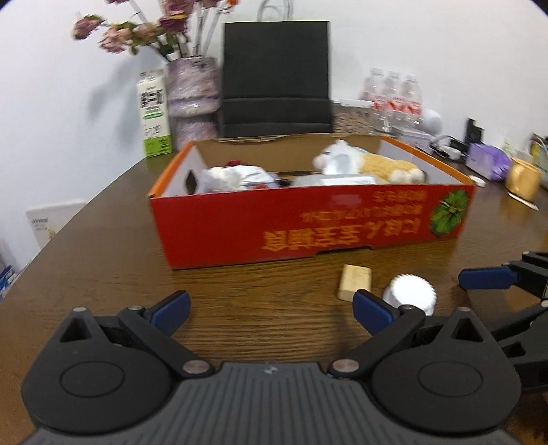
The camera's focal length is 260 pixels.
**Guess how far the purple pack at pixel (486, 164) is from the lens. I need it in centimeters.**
45.9 cm

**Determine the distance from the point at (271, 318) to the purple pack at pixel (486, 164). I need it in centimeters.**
65.1 cm

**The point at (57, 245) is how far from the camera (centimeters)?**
25.6 cm

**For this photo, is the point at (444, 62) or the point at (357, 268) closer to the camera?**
the point at (357, 268)

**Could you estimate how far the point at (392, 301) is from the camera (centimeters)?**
16.7 cm

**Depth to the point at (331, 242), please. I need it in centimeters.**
22.3 cm

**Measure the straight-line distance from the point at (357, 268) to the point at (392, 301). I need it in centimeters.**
4.3 cm

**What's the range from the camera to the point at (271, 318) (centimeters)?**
17.5 cm

